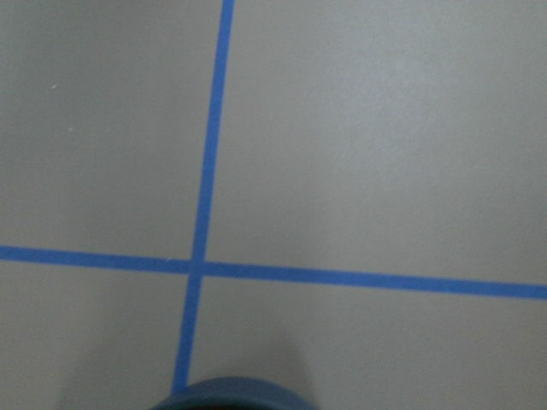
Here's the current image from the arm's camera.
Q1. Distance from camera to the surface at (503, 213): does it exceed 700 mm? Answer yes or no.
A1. No

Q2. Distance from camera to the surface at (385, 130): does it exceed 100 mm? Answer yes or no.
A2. Yes

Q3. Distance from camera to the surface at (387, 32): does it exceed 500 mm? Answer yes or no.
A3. No

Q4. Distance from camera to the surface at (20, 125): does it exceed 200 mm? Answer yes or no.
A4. Yes

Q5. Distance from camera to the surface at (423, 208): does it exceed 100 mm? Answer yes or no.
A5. Yes

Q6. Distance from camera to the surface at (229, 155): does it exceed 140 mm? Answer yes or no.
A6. Yes

